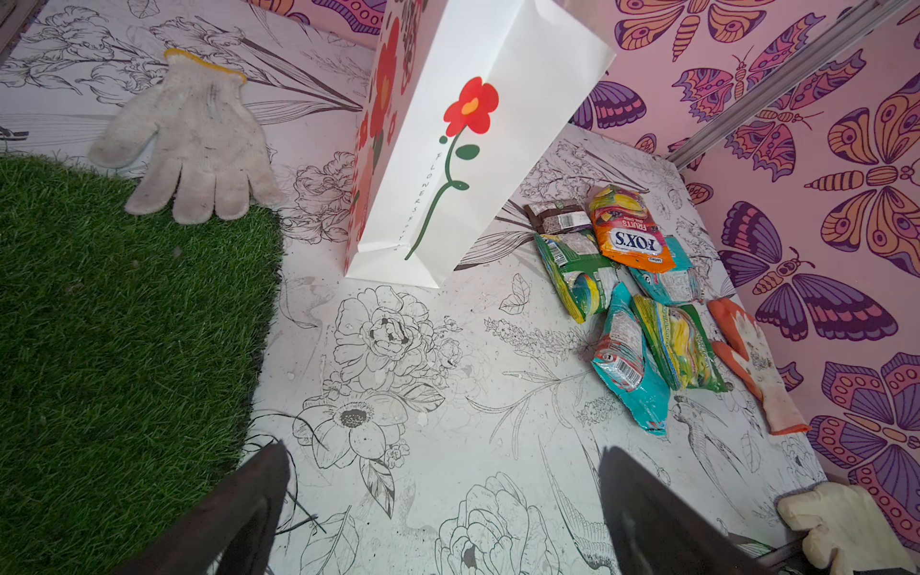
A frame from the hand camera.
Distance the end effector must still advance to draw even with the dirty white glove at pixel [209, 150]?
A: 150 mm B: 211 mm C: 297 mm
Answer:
C
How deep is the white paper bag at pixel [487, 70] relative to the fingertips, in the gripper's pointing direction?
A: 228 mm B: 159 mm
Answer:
B
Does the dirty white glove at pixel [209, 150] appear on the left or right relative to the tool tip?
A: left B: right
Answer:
A
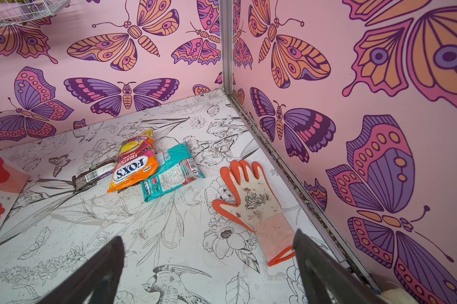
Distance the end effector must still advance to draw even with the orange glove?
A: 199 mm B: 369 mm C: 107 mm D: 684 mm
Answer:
A
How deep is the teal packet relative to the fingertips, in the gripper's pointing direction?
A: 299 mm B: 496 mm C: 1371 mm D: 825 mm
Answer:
A
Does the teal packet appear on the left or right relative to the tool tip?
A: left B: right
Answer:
A
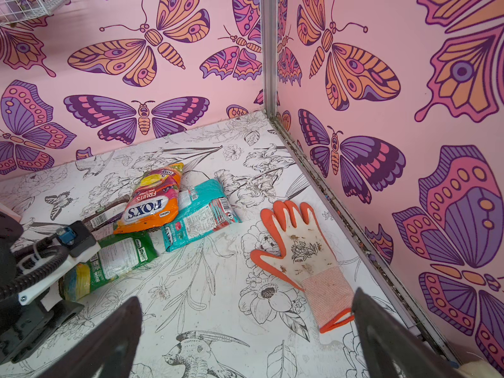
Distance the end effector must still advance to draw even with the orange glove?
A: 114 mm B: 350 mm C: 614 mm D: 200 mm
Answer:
D
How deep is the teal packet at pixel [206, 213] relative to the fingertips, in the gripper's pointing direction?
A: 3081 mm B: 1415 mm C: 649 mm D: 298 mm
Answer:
D
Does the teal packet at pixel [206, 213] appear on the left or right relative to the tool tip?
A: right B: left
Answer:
B
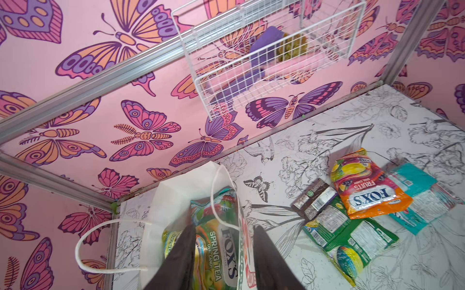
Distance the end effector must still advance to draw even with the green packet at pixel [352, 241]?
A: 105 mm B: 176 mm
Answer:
B
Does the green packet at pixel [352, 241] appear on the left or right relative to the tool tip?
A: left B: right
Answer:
B
